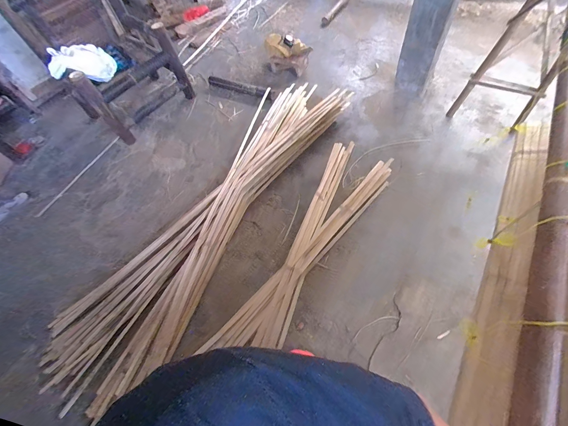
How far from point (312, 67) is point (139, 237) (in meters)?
1.657

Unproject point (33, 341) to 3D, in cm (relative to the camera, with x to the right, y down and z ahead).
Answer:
(-112.1, 57.7, 132.0)

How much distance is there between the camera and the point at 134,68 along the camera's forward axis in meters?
1.707

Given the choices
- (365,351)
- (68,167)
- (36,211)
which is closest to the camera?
(365,351)

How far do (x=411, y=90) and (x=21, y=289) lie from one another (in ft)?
8.195

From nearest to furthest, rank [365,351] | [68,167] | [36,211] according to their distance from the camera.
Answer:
[365,351] → [36,211] → [68,167]

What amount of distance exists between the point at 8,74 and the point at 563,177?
2.695 meters

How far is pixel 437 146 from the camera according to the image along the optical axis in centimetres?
162.0

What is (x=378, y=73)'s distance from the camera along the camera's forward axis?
1944mm

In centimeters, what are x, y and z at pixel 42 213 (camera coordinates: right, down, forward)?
(-133.6, 0.0, 162.2)

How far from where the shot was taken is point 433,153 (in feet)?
5.261

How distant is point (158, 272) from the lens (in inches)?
54.09

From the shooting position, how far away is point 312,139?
1.668 m

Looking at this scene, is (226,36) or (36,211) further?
(226,36)

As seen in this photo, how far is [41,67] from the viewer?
1.848 m

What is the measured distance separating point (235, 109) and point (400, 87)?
113.5 cm

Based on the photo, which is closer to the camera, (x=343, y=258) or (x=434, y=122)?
(x=343, y=258)

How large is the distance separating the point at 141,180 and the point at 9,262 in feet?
2.409

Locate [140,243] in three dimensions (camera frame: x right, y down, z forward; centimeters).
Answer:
(-79.2, 17.1, 159.4)

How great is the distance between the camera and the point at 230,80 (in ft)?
6.663

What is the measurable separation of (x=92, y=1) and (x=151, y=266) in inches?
64.83

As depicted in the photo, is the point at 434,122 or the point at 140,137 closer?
the point at 434,122

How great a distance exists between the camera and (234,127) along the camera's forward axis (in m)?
1.873
